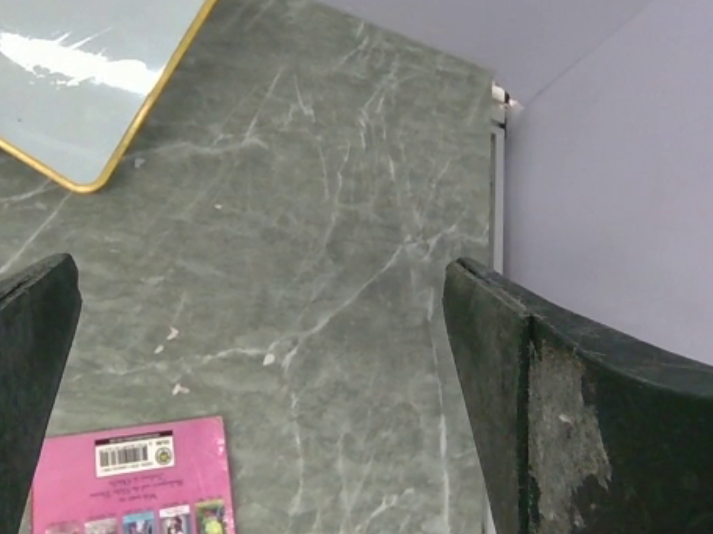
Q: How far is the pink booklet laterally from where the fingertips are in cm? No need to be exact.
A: 10 centimetres left or so.
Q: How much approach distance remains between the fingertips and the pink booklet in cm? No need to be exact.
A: Around 2 centimetres to go.
